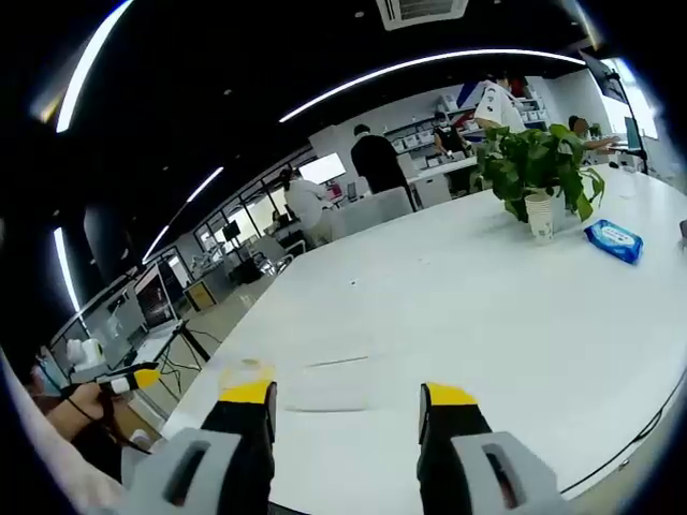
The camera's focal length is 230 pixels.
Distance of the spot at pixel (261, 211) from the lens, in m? 4.750
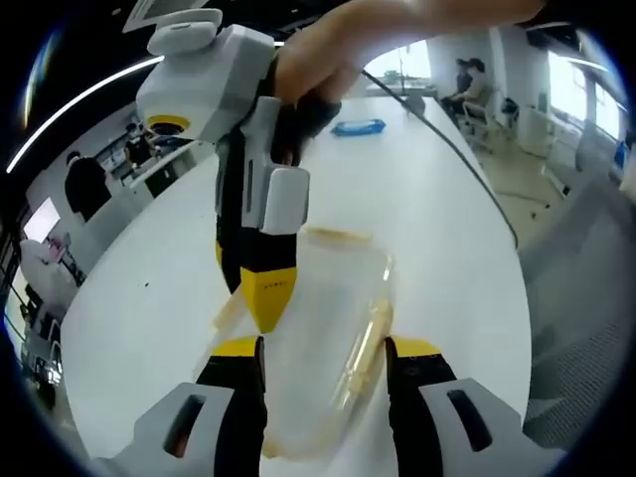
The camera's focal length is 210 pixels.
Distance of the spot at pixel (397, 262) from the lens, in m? 0.237
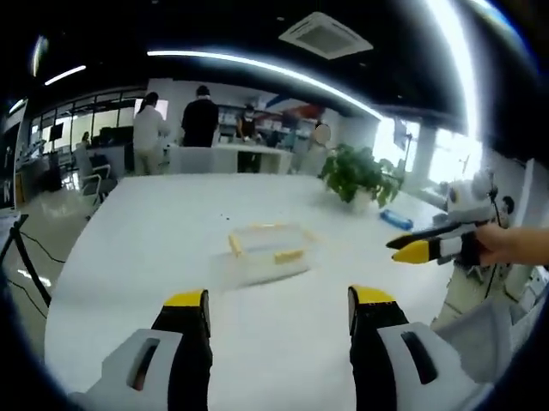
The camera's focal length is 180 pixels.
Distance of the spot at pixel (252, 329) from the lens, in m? 0.235
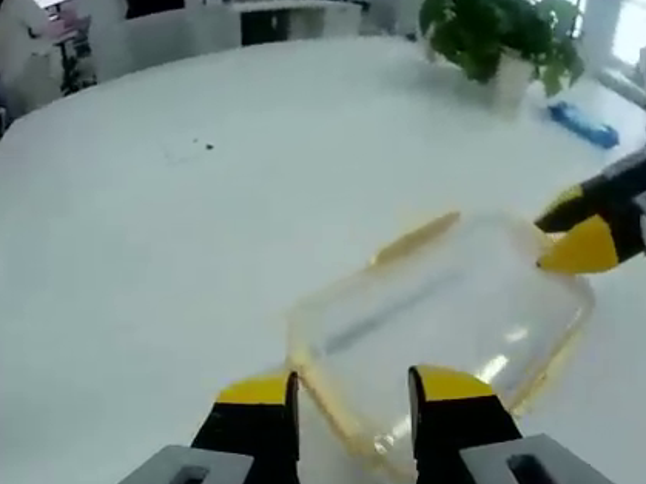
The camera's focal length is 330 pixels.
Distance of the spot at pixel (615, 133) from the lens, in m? 0.486
